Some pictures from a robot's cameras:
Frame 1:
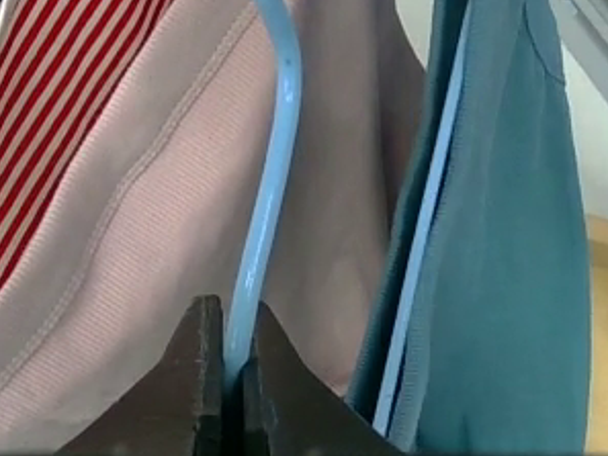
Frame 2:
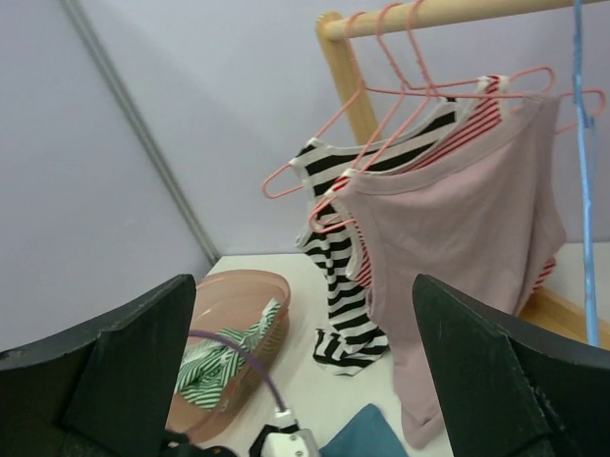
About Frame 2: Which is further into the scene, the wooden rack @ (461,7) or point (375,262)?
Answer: Point (375,262) is the more distant one.
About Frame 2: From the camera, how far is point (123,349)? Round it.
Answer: Depth: 4 inches.
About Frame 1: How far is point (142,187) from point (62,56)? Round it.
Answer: Just about 2 inches.
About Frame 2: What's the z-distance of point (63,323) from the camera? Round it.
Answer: Looks like 34 inches.
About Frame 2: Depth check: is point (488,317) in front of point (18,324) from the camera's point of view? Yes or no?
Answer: yes
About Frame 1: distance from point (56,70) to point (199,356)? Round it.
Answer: That's roughly 7 inches.
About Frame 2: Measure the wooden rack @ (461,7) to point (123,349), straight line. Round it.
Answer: My estimate is 16 inches.
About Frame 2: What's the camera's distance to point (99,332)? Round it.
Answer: Close to 3 inches.
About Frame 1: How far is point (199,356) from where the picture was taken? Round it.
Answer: It's roughly 4 inches from the lens.
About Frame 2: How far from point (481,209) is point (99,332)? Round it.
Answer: That's roughly 20 inches.
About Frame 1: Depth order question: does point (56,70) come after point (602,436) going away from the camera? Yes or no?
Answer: no
